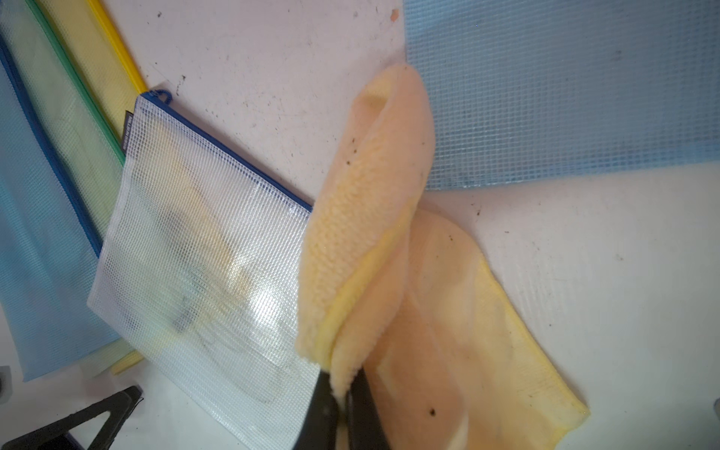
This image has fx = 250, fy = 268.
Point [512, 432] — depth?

182 mm

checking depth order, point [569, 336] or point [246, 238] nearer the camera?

point [569, 336]

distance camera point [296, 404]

237 mm

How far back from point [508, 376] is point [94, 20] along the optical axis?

54 mm

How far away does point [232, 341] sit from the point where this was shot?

244 mm

